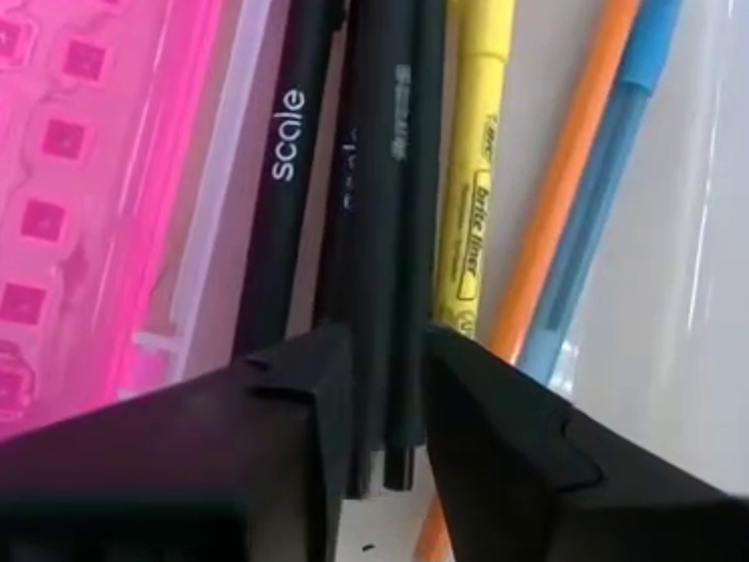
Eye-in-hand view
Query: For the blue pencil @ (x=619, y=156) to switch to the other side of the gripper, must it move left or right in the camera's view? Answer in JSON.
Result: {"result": "left"}
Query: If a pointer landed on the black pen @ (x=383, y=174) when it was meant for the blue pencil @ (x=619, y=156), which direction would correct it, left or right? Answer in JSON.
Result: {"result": "right"}
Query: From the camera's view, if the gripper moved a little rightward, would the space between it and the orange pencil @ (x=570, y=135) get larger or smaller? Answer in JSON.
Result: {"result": "smaller"}
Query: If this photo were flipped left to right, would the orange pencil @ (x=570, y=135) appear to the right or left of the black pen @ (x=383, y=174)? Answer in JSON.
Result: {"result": "left"}
